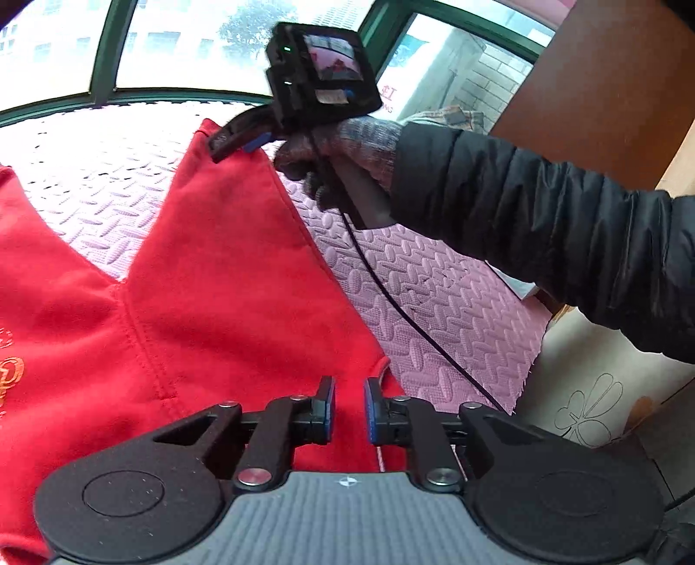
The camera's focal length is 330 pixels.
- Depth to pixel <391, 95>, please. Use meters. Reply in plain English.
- The distance between the lens and pixel <391, 95> is 0.941 m.
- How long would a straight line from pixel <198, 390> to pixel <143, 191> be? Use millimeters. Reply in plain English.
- The vector from pixel <198, 390> to pixel <143, 191> has a length of 246 mm.
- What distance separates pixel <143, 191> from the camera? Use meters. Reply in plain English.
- From the lens, pixel <143, 191> is about 0.273 m away.
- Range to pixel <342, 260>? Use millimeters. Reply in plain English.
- The depth of pixel <342, 260> is 329 mm.
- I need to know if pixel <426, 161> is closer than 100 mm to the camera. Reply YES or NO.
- NO
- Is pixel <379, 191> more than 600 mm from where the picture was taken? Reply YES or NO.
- NO
